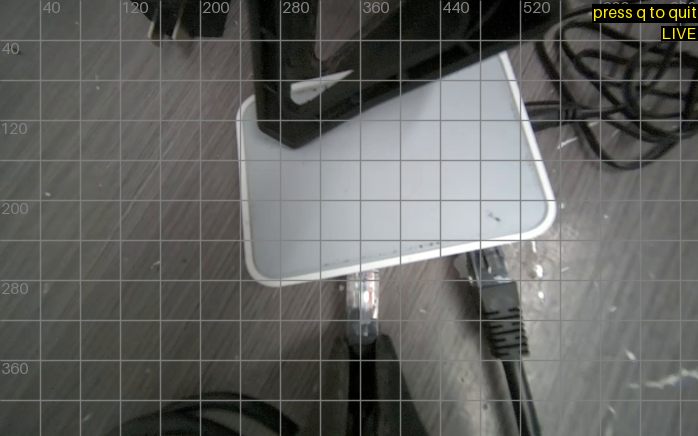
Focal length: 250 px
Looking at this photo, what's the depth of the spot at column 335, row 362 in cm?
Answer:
The depth is 8.0 centimeters.
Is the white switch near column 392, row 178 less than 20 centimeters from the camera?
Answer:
Yes
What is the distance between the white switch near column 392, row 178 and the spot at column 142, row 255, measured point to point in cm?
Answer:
11.6 centimeters
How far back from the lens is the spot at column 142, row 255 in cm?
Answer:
Approximately 12.0 centimeters.
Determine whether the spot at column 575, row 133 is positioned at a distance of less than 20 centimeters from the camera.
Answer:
Yes
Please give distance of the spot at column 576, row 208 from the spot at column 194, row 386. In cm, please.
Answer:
About 16.7 centimeters.
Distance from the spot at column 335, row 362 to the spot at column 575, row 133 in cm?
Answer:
Roughly 12.7 centimeters in a straight line.
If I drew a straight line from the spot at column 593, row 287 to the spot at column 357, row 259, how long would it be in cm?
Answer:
About 9.0 centimeters, straight-line.
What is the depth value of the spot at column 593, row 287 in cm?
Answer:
The camera is 9.3 centimeters from the spot at column 593, row 287.
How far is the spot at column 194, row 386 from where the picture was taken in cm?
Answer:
I'd say 10.8 centimeters.
